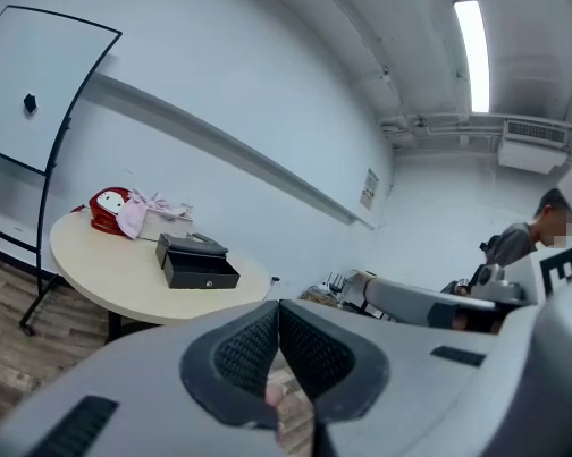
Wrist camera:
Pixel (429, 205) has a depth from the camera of 226 cm.
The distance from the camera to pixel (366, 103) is 191 cm.
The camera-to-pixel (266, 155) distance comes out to 126 cm.
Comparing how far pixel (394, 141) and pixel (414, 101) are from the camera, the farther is pixel (394, 141).
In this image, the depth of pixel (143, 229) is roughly 58 cm.
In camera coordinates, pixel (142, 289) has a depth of 34 cm.
